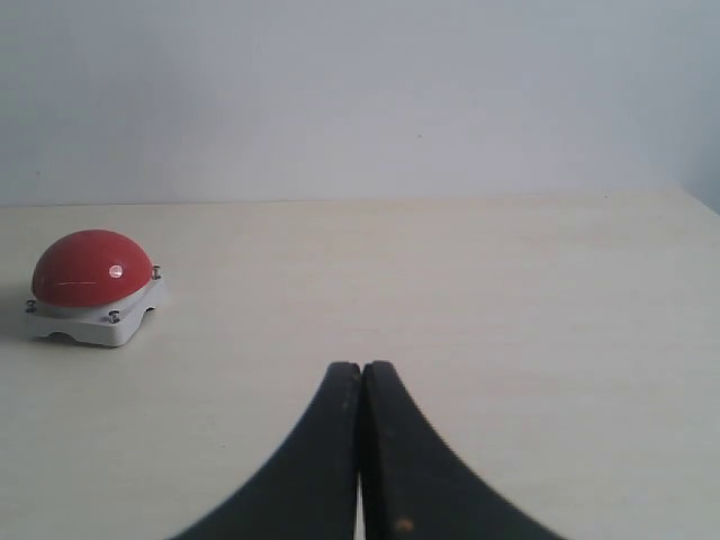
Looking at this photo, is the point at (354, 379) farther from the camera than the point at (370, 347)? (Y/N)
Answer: N
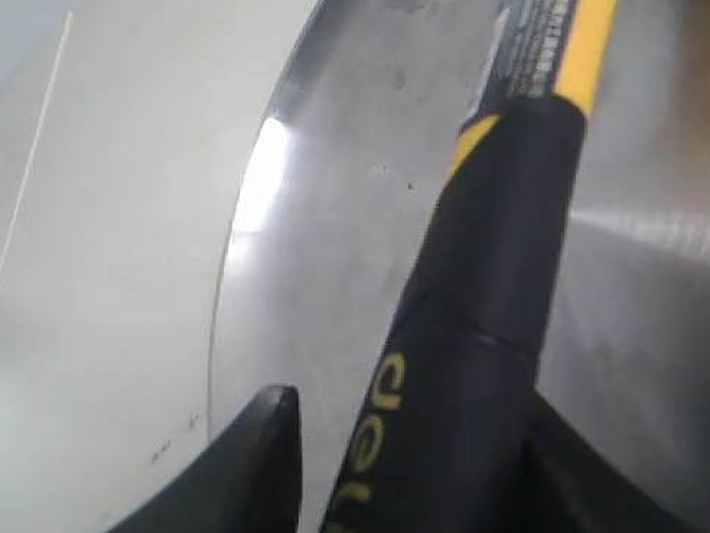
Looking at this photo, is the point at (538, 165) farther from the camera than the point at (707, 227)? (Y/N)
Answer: N
